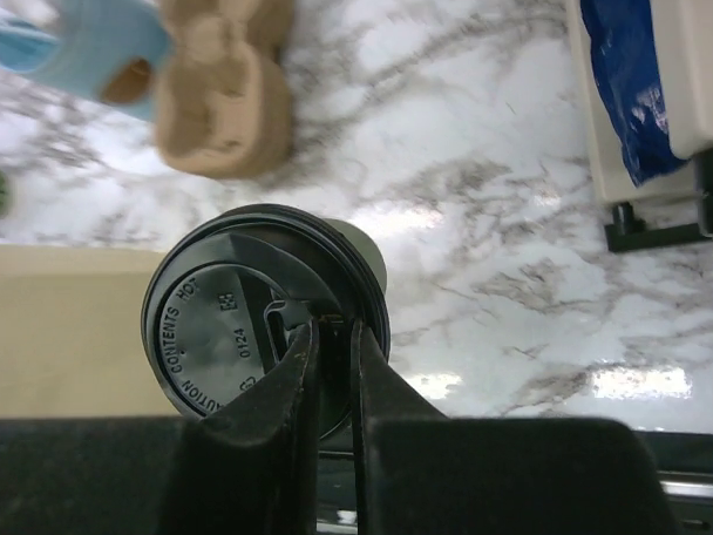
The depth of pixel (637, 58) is 27.2 cm.
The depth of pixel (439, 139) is 39.1 cm.
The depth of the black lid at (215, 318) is 15.7 cm.
